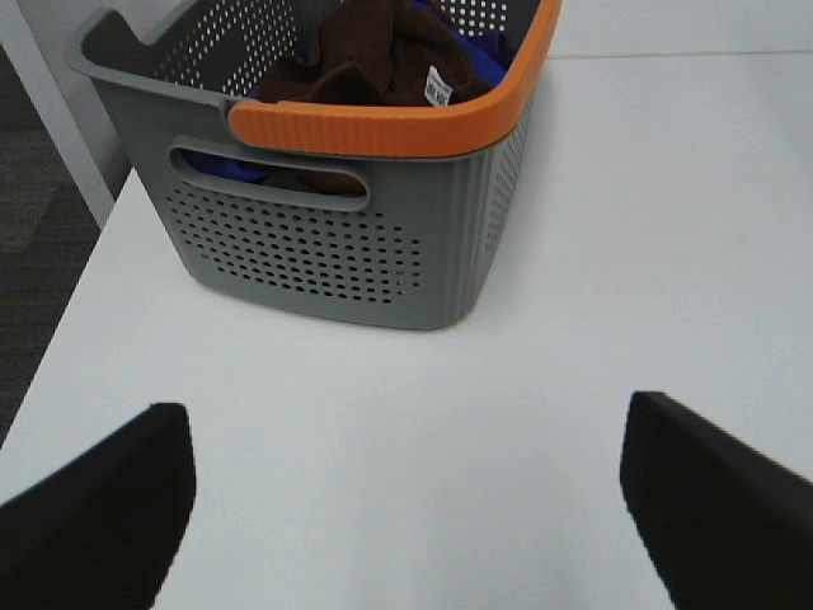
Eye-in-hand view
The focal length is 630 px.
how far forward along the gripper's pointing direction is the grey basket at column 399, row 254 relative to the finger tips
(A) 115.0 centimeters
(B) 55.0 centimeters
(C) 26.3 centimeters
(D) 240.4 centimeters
(C) 26.3 centimeters
